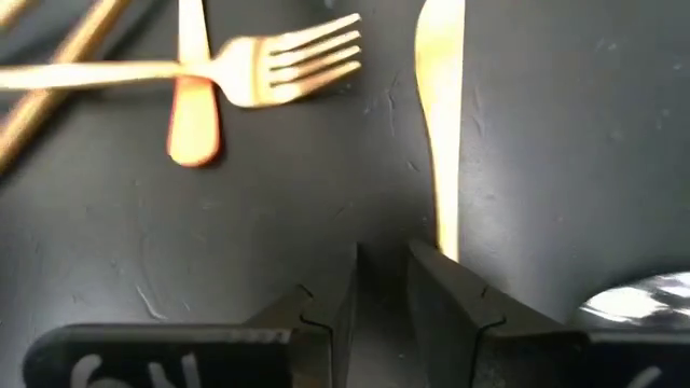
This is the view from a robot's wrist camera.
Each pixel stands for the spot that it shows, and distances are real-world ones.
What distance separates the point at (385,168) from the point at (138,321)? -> 10.6 centimeters
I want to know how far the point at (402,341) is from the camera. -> 11.4 centimeters
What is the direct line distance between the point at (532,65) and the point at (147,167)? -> 14.1 centimeters
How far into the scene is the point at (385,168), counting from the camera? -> 11.8 centimeters
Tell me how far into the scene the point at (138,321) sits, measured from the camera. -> 12.7 centimeters
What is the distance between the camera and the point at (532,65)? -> 11.4 centimeters
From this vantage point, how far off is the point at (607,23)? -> 11.2 centimeters
